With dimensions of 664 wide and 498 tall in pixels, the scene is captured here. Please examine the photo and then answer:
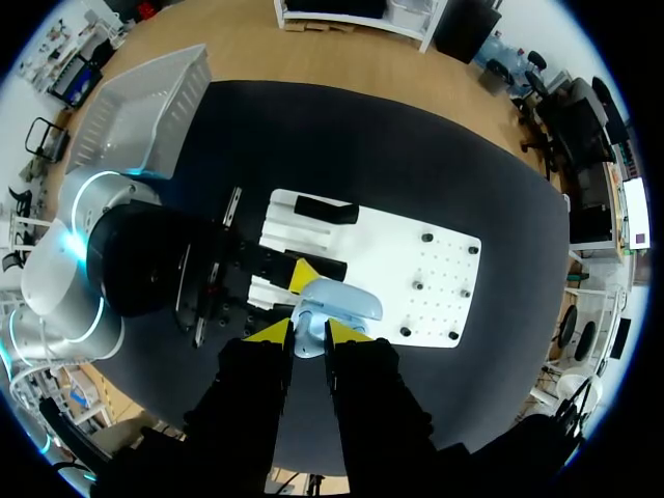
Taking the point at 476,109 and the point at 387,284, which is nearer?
the point at 387,284

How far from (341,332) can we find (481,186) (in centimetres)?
31.9

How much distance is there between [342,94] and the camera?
274 mm

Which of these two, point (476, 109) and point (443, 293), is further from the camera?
point (476, 109)

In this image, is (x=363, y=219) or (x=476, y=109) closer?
(x=363, y=219)

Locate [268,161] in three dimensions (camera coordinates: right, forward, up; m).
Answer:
(-0.065, 0.268, 0.106)

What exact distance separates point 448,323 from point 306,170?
0.279 meters

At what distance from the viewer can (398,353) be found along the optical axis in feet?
0.825

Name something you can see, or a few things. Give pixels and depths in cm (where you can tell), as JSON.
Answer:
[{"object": "lid", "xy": [340, 301], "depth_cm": 11.2}, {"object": "small pale blue earbud", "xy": [309, 338]}]

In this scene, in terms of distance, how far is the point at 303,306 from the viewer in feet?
0.408

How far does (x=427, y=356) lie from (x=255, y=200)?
31.4 centimetres

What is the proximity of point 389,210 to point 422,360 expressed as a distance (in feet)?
0.701

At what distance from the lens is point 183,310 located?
0.135 metres

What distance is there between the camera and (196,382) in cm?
25.0

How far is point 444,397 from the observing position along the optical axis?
0.244 metres

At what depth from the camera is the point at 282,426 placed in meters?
0.247

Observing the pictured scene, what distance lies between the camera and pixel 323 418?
248 millimetres

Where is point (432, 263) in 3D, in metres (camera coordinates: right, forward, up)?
(0.145, 0.252, -0.026)
